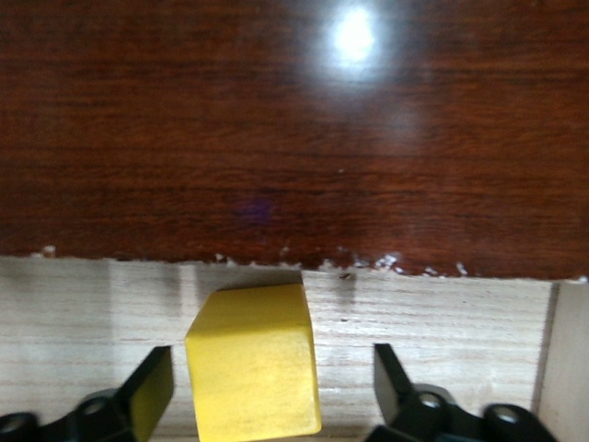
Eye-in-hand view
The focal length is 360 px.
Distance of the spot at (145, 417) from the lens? 12.3 cm
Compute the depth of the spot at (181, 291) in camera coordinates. 17.9 cm
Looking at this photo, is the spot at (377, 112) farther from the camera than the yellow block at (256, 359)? No
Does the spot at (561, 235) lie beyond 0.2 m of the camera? No
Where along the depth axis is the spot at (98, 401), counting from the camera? 10.7 cm
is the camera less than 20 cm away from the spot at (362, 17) Yes
